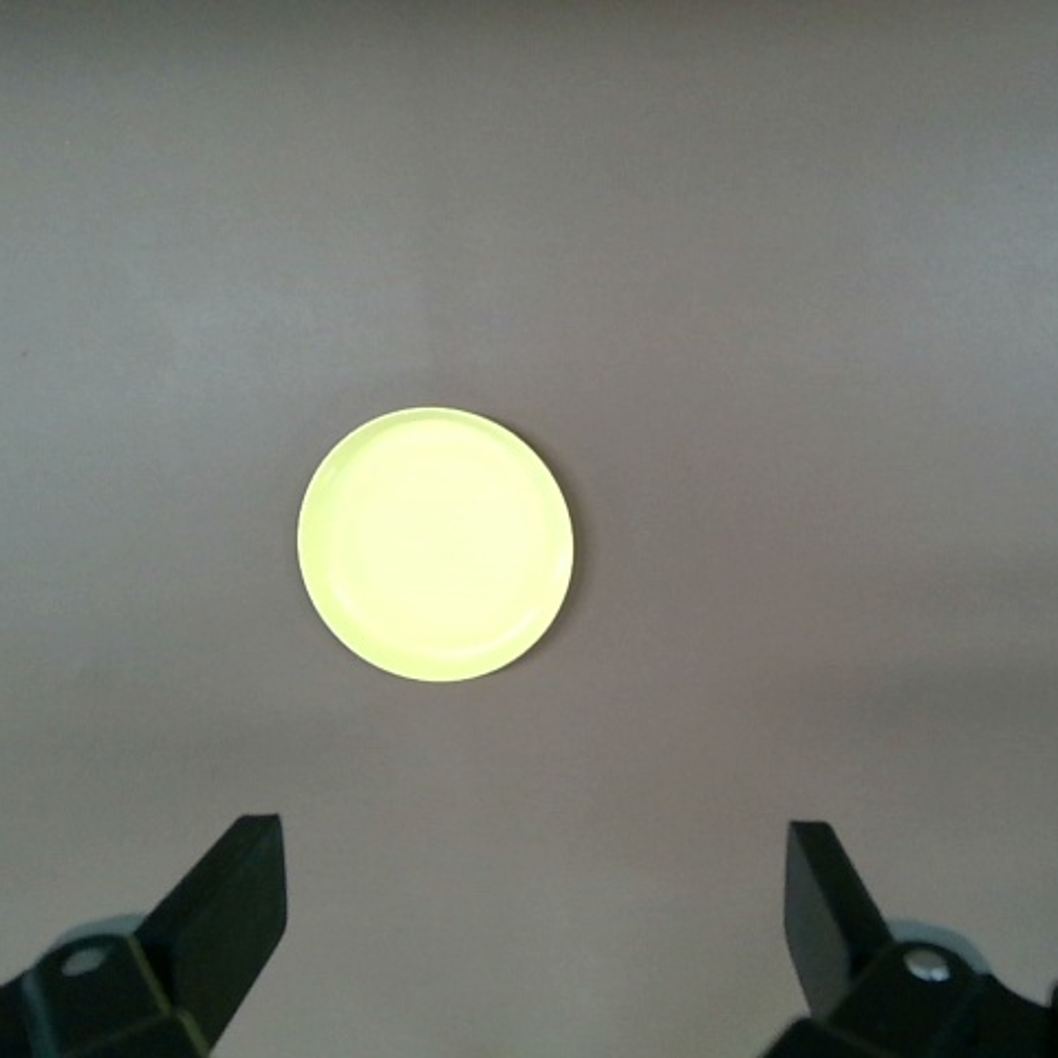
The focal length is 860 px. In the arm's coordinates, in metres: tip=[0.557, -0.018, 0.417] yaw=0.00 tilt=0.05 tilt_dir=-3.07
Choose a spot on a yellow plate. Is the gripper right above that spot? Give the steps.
Yellow plate: at (435, 541)
Spot straight below the gripper: (611, 547)
Error right in the picture: about -0.118 m
Error up in the picture: about 0.005 m
Picture right, in the arm's axes = (cos(yaw), sin(yaw)) = (cos(0.00), sin(0.00)) = (1.000, 0.000)
Picture up, in the arm's axes = (-sin(yaw), cos(yaw)) = (0.000, 1.000)
Move = error right * picture right + error up * picture up = -0.118 * (1.000, 0.000) + 0.005 * (0.000, 1.000) = (-0.118, 0.005) m
Goal = tip + move = (0.557, -0.018) + (-0.118, 0.005) = (0.439, -0.013) m
Distance to move = sqrt((-0.118)^2 + 0.005^2) = 0.118 m
Lined up (within 0.02 m)? 0.118 >= 0.02, so no
